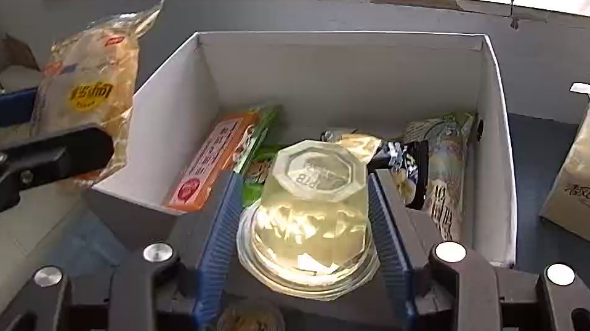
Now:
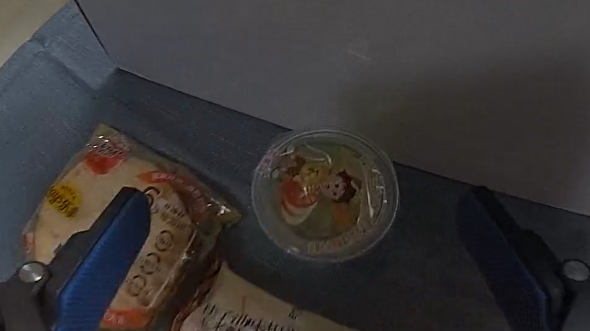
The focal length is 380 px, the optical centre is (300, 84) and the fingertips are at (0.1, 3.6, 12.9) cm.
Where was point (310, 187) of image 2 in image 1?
[243, 328]
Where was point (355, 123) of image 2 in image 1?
[266, 296]
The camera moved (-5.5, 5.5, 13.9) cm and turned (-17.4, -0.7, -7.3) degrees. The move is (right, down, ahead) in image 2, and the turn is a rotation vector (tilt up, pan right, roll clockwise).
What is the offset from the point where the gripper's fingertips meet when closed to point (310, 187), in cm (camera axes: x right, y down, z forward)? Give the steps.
In image 1: (243, 328)
Lens distortion: too large to triangulate
Depth ≈ 11.7 cm
Right of the camera = (x − centre x) × depth / focal length = (310 − 300) × 11.7 / 380 = 0.3 cm
Down from the camera = (y − centre y) × depth / focal length = (187 − 84) × 11.7 / 380 = 3.2 cm
From the fingertips = (right, down, depth) − fingertips = (0.3, 3.2, 11.7) − (0.1, 3.6, 12.9) = (0.2, -0.4, -1.2) cm
Between the fingers? yes
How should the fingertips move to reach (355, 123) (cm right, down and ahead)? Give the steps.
In image 1: (266, 296)
Lens distortion: too large to triangulate
Depth ≈ 13.7 cm
Right of the camera = (x − centre x) × depth / focal length = (355 − 300) × 13.7 / 380 = 2.0 cm
Down from the camera = (y − centre y) × depth / focal length = (123 − 84) × 13.7 / 380 = 1.4 cm
From the fingertips = (right, down, depth) − fingertips = (2.0, 1.4, 13.7) − (0.1, 3.6, 12.9) = (1.9, -2.2, 0.8) cm
Between the fingers? no
